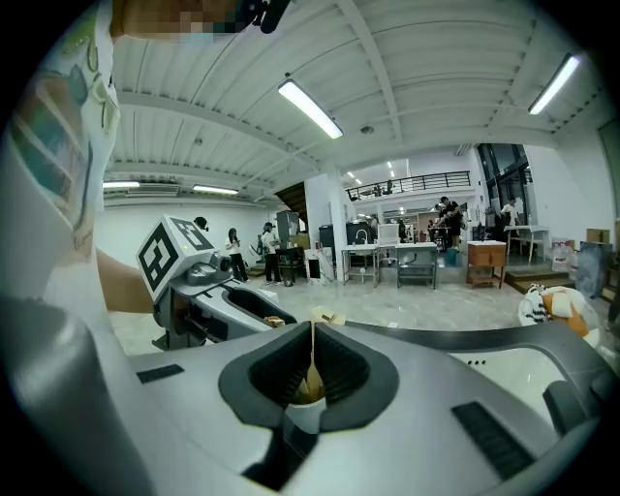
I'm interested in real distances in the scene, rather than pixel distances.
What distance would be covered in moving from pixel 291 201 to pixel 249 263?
8.900 ft

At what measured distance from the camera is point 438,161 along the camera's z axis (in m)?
4.199

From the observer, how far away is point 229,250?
3.807 meters

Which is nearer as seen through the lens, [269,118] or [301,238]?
[269,118]

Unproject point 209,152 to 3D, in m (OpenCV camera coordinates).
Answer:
(-2.024, -1.947, 2.243)

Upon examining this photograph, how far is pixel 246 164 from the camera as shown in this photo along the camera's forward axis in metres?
3.004

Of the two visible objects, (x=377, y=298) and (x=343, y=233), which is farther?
(x=343, y=233)

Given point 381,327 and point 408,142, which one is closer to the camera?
point 381,327

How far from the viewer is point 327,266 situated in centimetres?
345.4

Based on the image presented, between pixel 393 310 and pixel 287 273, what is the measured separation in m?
2.730

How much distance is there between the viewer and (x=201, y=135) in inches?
67.37

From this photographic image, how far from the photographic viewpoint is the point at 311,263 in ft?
11.455

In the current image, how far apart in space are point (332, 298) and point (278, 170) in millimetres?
3424

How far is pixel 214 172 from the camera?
2949 mm

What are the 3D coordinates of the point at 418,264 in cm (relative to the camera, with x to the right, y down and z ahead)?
(204.9, 27.3, 248.6)

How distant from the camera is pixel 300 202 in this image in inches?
185.23

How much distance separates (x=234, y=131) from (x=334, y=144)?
6.384 ft
